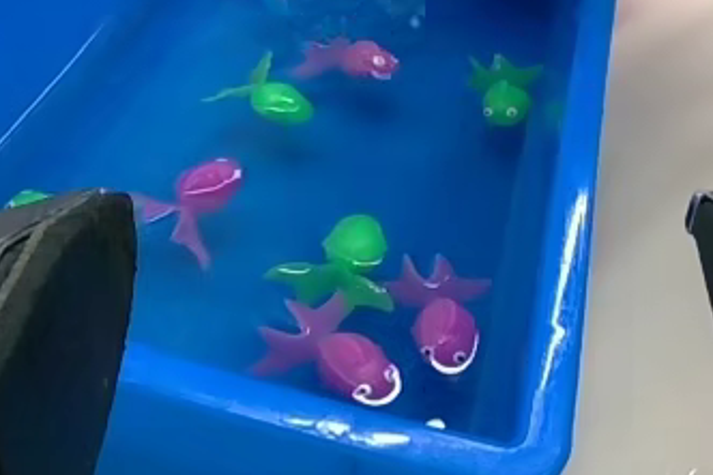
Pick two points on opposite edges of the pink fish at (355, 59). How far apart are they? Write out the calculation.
Real size ≈ 3.6 cm
Edge pixels: (304, 58), (398, 61)
Size in the image = √((398 - 304)² + (61 - 58)²) = 94 px
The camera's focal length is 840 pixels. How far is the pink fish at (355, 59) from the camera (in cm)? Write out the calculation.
Depth = focal length · real size / size in the image = 840 · 3.6 / 94 = 32.2 cm
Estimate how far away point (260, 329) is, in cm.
22.9
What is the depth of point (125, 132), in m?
0.292
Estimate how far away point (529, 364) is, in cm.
16.8
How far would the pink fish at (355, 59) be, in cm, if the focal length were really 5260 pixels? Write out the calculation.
Depth = focal length · real size / size in the image = 5260 · 3.6 / 94 = 201.4 cm
